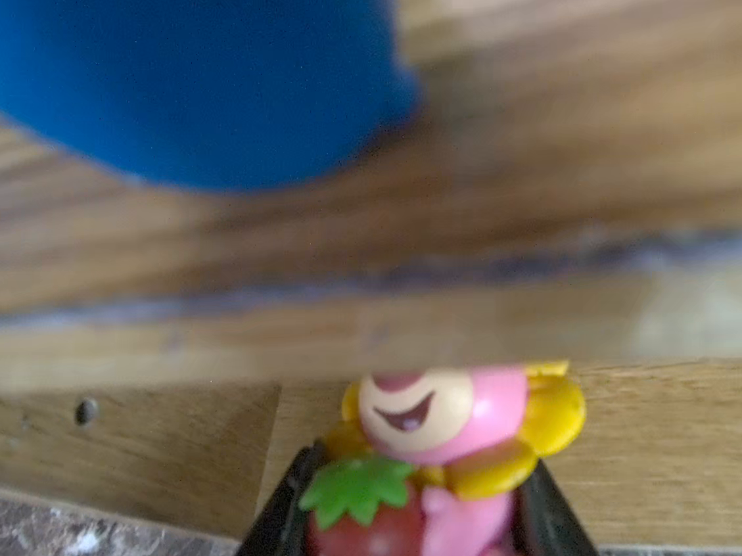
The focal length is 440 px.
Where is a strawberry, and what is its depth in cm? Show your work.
Position in the image: (363, 545)
Edge pixels: (306, 547), (422, 531)
Span in pixels = sqrt((422 - 306)^2 + (547 - 531)^2) = 117 px
Real span: about 1.8 cm
Depth = focal length * real span / span in pixels = 440 * 1.8 / 117 = 6.8 cm
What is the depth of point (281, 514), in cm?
7.4
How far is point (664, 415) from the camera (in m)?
0.15
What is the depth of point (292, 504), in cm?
7.6
